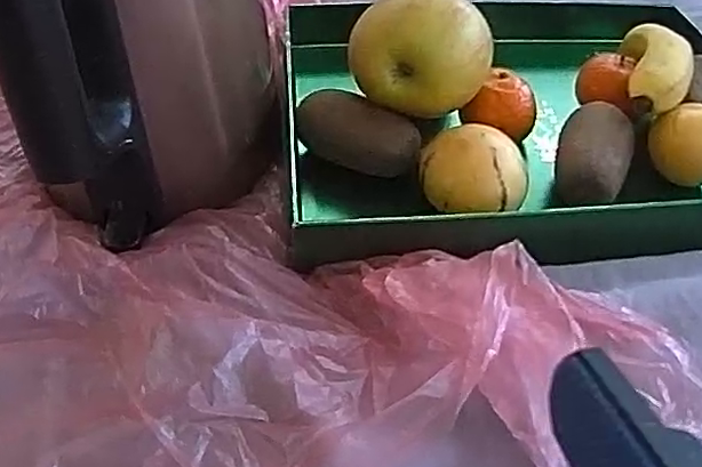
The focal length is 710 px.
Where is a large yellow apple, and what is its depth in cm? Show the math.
Position in the image: (419, 49)
Opposite edges: (348, 53), (493, 53)
Span in the image = 493 − 348 = 145 px
Actual span ≈ 7.5 cm
Depth = focal length × actual span / span in the image = 710 × 7.5 / 145 = 36.7 cm
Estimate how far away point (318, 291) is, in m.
0.297
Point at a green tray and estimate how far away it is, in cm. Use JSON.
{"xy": [564, 235], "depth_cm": 29.6}
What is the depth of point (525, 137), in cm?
36.8
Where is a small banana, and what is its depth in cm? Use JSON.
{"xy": [656, 62], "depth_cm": 34.4}
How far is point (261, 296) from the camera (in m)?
0.291
